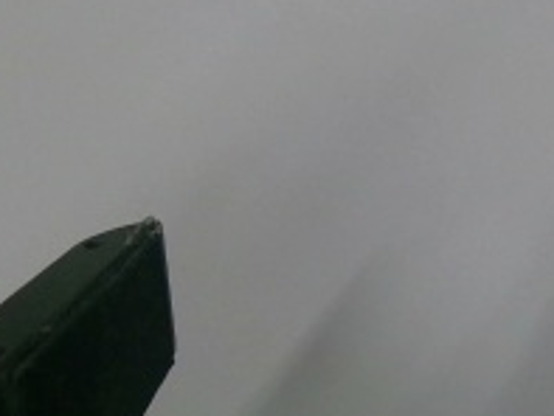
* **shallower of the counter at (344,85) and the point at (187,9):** The counter at (344,85).
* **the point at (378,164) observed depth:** 14 centimeters.
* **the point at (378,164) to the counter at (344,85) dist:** 3 centimeters.
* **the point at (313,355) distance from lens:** 13 centimeters.
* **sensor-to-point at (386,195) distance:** 14 centimeters.
